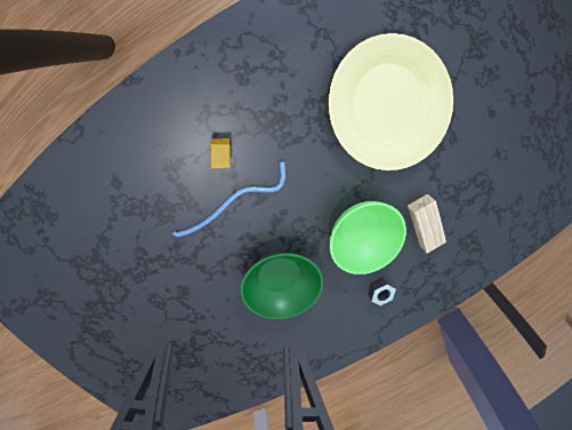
Of the plate located at column 391, row 102 and the nut located at column 385, row 294, nearest the camera position is the plate.
The block located at column 219, row 152 and the bowl located at column 281, row 286 differ in depth, and the closer of them is the block.
Of the surface at column 158, row 34 and the surface at column 25, row 401, the more remote from the camera is the surface at column 25, row 401.
From the surface at column 49, row 85 to the surface at column 25, row 401 it is 221.4 cm.
Measured point to point, the nut located at column 385, row 294 and the block located at column 219, row 152 are 35.7 cm apart.
